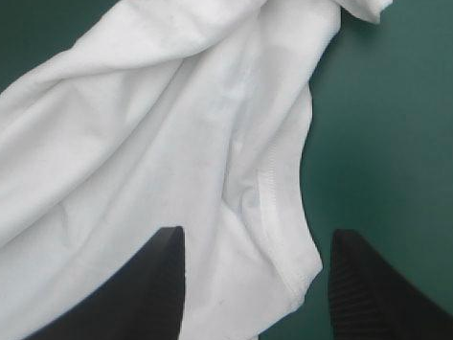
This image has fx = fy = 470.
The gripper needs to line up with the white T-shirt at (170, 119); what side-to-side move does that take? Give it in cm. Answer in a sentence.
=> The left/right gap between the gripper fingers and the white T-shirt at (170, 119) measures 5.1 cm left.
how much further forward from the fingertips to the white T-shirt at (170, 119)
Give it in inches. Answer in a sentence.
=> The white T-shirt at (170, 119) lies ahead of the gripper tips, along the gripper axis, by 6.8 in.
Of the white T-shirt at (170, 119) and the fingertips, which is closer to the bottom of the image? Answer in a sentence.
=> The fingertips are nearer the bottom of the image than the white T-shirt at (170, 119).
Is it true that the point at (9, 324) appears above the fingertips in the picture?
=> No.
